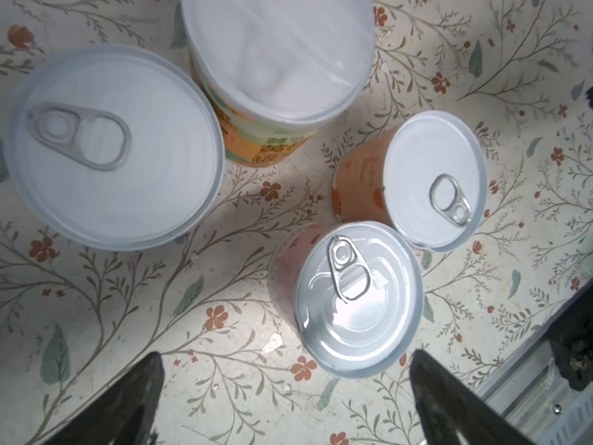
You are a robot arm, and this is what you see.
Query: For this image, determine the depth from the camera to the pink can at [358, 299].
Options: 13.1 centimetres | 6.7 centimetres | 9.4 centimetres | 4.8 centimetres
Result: 13.1 centimetres
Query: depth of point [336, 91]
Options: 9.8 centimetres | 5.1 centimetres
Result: 9.8 centimetres
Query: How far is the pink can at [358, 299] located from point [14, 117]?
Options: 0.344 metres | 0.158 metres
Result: 0.158 metres
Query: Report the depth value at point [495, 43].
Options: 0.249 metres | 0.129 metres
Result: 0.249 metres
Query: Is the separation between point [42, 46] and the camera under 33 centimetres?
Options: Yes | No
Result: Yes
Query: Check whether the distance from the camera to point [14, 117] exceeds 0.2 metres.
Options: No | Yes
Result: No
